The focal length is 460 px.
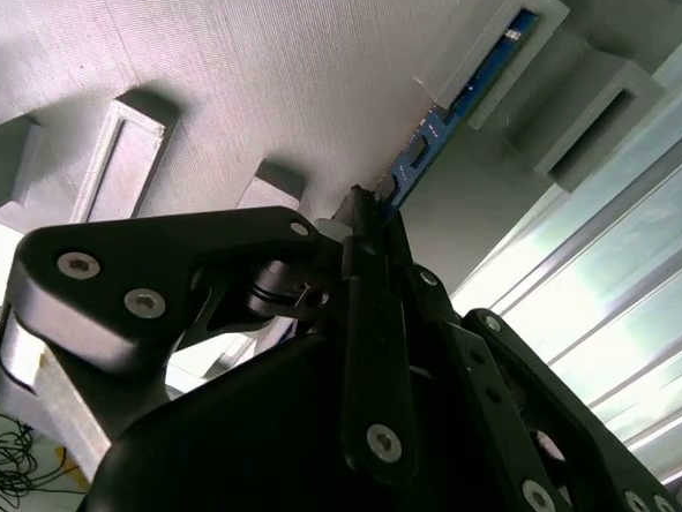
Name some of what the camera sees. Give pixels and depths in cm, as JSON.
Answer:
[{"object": "fixture", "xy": [137, 151], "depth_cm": 14.4}]

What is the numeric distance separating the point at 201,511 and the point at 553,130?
0.133 meters

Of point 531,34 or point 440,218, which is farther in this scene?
point 440,218

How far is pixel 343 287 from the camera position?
0.103 meters

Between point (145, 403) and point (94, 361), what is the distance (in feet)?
0.034

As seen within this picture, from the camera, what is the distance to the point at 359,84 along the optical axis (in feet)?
0.465

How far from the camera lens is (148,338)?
69mm

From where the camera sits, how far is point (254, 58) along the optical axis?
5.42 inches

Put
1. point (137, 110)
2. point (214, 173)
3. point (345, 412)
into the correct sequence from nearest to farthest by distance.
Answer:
point (345, 412), point (137, 110), point (214, 173)

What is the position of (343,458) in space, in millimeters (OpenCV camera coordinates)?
(0, 28, 62)

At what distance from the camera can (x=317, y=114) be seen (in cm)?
14.7

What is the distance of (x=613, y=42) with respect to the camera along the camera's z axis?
0.134 meters

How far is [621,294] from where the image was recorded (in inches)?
7.49

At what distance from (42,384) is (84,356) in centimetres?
1.0

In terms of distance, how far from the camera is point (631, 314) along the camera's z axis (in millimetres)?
196

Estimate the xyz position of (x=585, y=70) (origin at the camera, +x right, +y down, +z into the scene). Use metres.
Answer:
(0.072, -0.055, 0.134)

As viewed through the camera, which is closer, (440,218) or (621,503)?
(621,503)

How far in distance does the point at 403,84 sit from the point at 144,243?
3.72 inches
